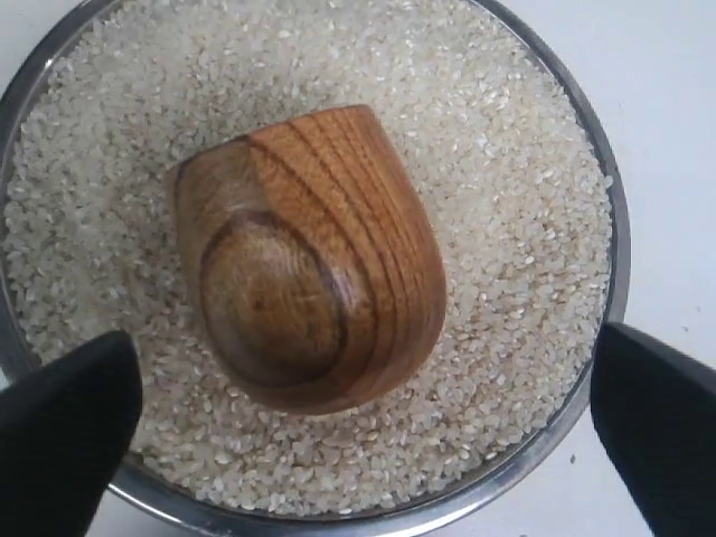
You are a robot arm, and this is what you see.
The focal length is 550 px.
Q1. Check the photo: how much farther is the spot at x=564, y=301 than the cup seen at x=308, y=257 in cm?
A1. 6.7 centimetres

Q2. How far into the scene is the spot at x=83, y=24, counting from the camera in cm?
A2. 19.7 centimetres

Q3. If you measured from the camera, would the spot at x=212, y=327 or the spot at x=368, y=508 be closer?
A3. the spot at x=212, y=327

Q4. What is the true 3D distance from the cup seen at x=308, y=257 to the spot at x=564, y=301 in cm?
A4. 11.0 centimetres

